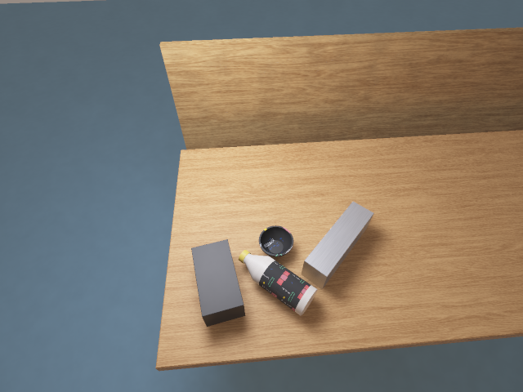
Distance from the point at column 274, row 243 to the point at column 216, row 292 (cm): 20.9 cm
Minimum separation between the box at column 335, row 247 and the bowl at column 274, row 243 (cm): 4.9 cm
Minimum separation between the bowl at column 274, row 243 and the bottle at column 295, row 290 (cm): 0.7 cm
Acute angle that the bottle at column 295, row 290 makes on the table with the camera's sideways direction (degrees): 37 deg
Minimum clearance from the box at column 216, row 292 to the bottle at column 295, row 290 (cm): 1.4 cm
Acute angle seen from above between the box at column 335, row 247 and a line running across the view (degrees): 50 deg
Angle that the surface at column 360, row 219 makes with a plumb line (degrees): 90 deg
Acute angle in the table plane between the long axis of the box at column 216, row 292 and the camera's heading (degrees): 16 deg
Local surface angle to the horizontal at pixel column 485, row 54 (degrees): 90 deg
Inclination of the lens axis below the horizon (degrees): 51 deg
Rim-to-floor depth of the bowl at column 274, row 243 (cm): 3.2 cm
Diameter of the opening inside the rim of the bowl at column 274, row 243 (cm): 7.7 cm
